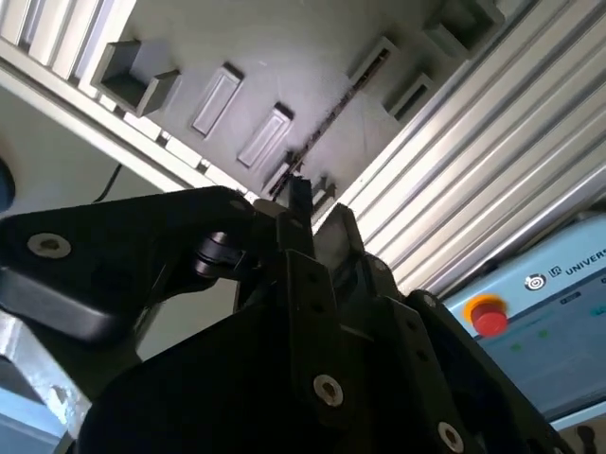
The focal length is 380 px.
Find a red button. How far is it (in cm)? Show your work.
Pixel: (489, 319)
Endpoints: (481, 303), (497, 335)
Apparent span = √((497 − 481)² + (335 − 303)²) = 36 px
Actual span ≈ 3.0 cm
Depth = focal length × actual span ÷ apparent span = 380 × 3.0 ÷ 36 = 31.7 cm
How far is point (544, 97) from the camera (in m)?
0.280
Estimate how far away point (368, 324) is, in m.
0.097
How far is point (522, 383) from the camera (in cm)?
38.7
